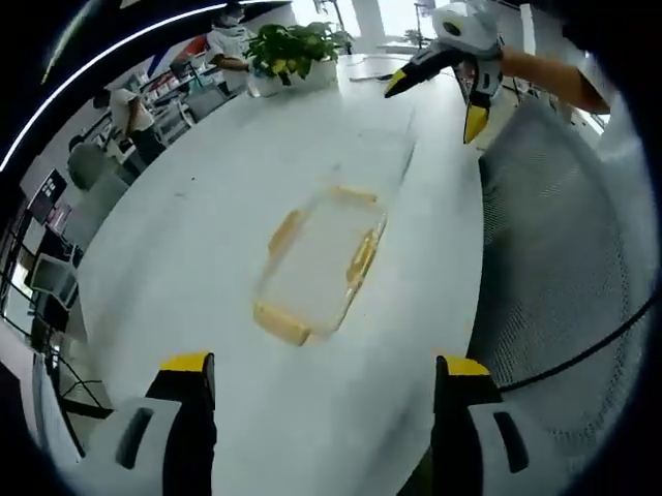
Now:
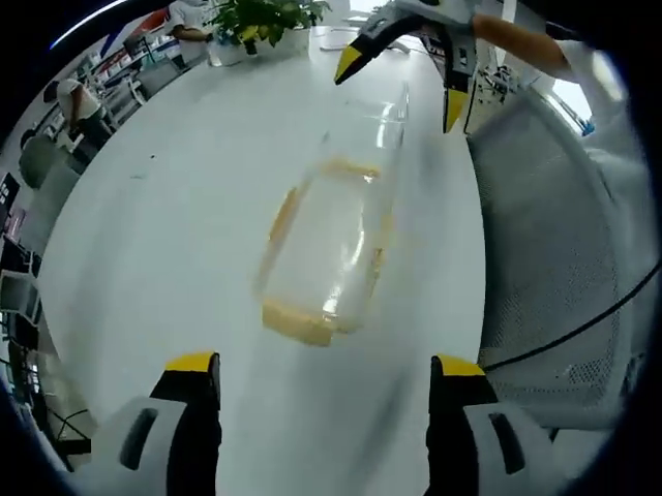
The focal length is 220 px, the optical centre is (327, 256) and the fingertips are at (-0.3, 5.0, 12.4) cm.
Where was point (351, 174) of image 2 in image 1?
[353, 199]
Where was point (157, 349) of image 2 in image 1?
[173, 338]
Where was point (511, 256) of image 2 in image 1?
[517, 273]
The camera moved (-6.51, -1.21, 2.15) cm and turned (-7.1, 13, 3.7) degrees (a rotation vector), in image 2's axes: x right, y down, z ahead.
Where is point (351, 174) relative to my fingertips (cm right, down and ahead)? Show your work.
Match in image 1: (353, 199)
Lens distortion: small
Without the rotation = (353, 199) rotated by (7.1, -13, -3.7) degrees = (298, 169)
Shift in x = 298 - 351 = -53 px
Pixels from centre = 298 - 327 = -29 px
Depth = (focal length * move right - pixels from centre * move ahead) / shift = (220 * (-6.51) - (-29) * 2.15) / (-53) = (-1432.2 - (-62.35)) / (-53) = -1369.85 / (-53) = 25.8 cm
Right of the camera ≈ 2.9 cm
Down from the camera ≈ -10.2 cm
Offset = (right, down, depth) - fingertips = (2.9, -10.2, 25.8) - (-0.3, 5.0, 12.4) = (3.2, -15.2, 13.4) cm
Would the fingertips close on that exact spot? no
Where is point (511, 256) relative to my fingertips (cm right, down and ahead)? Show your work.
Match in image 1: (517, 273)
Lens distortion: too large to triangulate
Depth ≈ 20.0 cm
Right of the camera ≈ 22.7 cm
Down from the camera ≈ 0.1 cm
Offset = (right, down, depth) - fingertips = (22.7, 0.1, 20.0) - (-0.3, 5.0, 12.4) = (23.0, -4.9, 7.6) cm
Would the fingertips close on that exact spot? no
